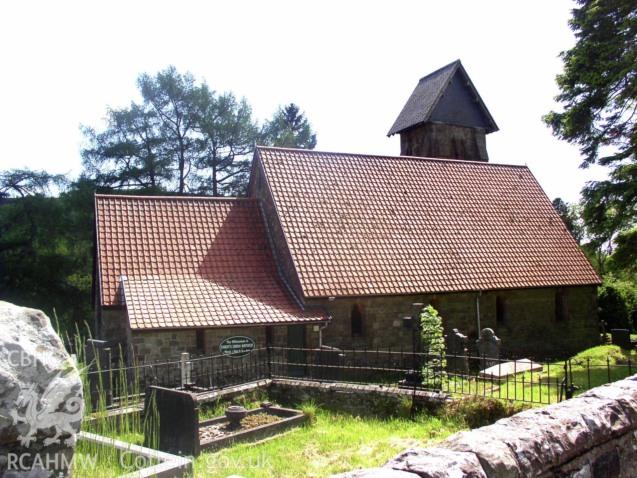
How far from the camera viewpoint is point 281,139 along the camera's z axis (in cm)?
4087

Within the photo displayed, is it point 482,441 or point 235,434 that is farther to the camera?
point 235,434

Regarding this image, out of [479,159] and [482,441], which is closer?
[482,441]

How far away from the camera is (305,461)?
8235mm

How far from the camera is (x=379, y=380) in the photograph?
13.9 meters

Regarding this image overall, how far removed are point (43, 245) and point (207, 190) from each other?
12.3 meters

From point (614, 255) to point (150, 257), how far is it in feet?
53.0

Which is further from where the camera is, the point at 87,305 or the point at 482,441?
the point at 87,305

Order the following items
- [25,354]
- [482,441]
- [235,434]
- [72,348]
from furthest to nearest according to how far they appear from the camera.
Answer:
[235,434] > [72,348] > [482,441] > [25,354]

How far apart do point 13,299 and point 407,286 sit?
2157cm

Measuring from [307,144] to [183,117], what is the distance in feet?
43.1

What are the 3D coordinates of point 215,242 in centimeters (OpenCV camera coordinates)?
(-350, 12, 1745)

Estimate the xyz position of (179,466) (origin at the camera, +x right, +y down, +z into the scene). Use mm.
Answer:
(-1551, 2531, 5706)

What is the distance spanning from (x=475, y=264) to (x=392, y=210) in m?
3.70

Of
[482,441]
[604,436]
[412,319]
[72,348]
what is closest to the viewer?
[482,441]

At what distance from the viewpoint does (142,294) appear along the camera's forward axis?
47.8 ft

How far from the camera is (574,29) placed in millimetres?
18739

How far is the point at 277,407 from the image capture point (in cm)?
1120

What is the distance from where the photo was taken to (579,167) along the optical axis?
62.3 feet

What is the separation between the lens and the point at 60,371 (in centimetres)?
322

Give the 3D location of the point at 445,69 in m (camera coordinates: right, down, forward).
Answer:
(7.46, -9.96, 30.13)

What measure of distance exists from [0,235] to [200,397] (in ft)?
73.4

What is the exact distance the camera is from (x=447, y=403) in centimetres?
988
